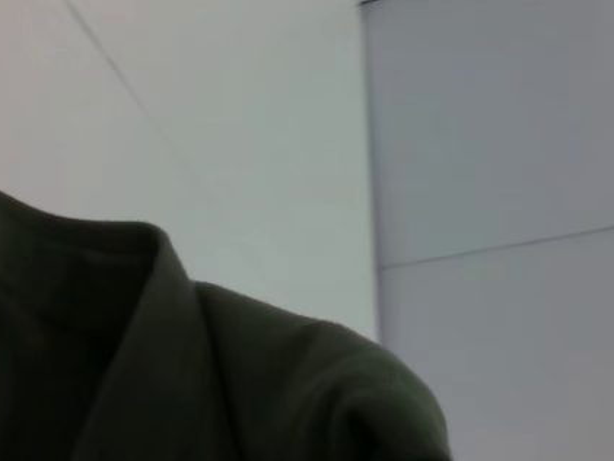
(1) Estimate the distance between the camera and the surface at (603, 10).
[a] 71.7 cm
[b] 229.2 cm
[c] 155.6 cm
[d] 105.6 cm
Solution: d
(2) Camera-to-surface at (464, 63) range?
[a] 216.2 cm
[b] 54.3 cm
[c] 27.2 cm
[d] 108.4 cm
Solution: d
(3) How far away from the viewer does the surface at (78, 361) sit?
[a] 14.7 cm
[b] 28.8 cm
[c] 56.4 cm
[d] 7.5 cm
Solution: b
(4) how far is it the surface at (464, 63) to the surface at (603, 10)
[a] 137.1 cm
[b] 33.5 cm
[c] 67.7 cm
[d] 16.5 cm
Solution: d
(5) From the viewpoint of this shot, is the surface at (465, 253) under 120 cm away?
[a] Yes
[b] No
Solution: a
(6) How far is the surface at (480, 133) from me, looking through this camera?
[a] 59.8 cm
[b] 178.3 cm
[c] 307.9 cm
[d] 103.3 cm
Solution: d
